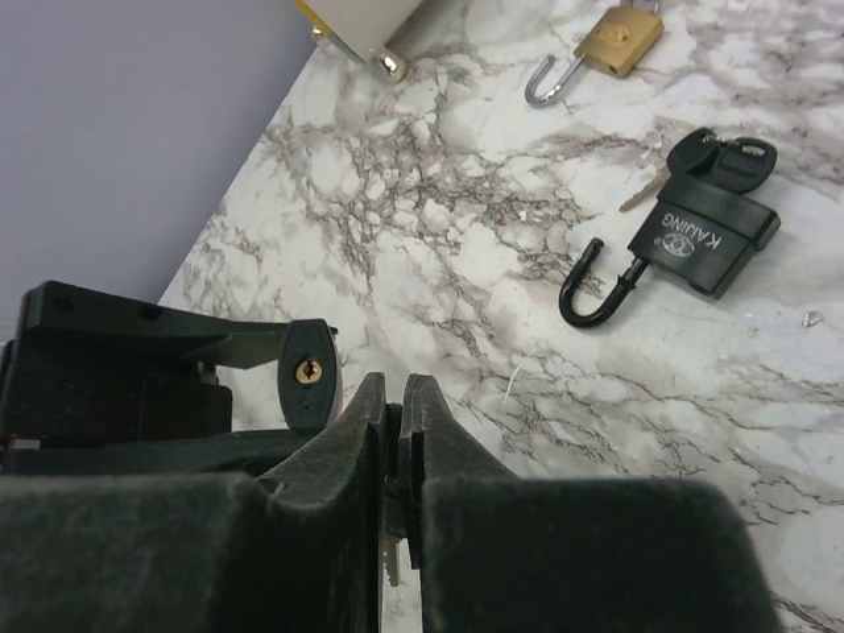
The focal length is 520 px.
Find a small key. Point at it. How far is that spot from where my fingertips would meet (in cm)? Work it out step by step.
Where the fingertips would meet: at (400, 382), depth ≈ 14.9 cm
Small key: at (745, 161), depth ≈ 26.0 cm
Ahead = object depth − fingertip depth = 26.0 − 14.9 = 11.1 cm
Right of the fingertips ≈ 16.9 cm
Down from the fingertips ≈ -9.8 cm
Straight-line distance = √(ahead² + right² + down²) = √(11.1² + 16.9² + (-9.8)²) = 22.5 cm
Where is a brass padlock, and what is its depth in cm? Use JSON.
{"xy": [625, 33], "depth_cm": 34.3}
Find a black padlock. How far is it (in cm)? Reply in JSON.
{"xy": [702, 231], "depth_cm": 25.7}
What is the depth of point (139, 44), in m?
0.598
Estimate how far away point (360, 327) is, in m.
0.435
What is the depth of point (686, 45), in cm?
33.1
